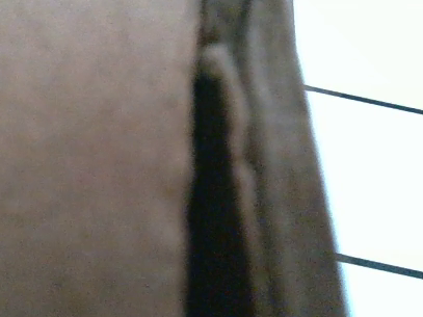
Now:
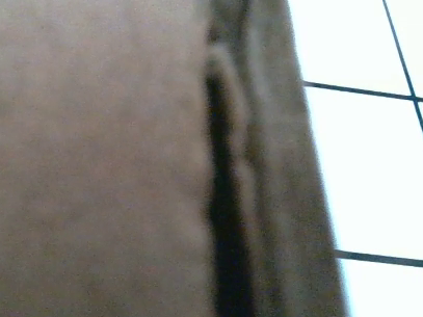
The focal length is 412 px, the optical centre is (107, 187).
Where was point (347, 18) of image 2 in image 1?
[398, 37]
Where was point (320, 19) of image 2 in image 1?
[370, 36]
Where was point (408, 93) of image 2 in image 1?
out of view
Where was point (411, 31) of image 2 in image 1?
out of view
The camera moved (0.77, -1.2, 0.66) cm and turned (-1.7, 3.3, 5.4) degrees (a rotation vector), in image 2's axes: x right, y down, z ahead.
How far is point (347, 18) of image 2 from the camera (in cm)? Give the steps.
Match in image 1: (398, 37)
Lens distortion: too large to triangulate
Depth ≈ 26.1 cm
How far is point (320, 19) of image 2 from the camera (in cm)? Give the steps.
Match in image 1: (370, 36)
Lens distortion: small
With the camera's turn undone = (370, 36) rotated by (1.7, -3.3, -5.4) degrees = (325, 5)
Parallax in y = 5 - 19 = -14 px
Pixels from centre = 5 - 187 = -182 px
Depth = (focal length * move down - pixels from centre * move ahead) / parallax = (412 * (-1.2) - (-182) * 0.66) / (-14) = (-494.4 - (-120.12)) / (-14) = -374.28 / (-14) = 26.7 cm
